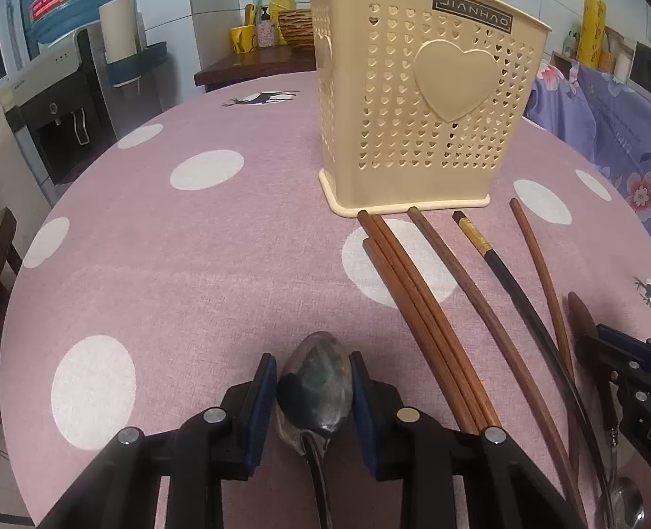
What distance is the spot at pixel (144,445) from the camera at?
5.9 cm.

What distance is the spot at pixel (456,65) from the camera at?
11.6 cm.

What distance is the spot at pixel (138,397) from the camera at?
11.1 cm.

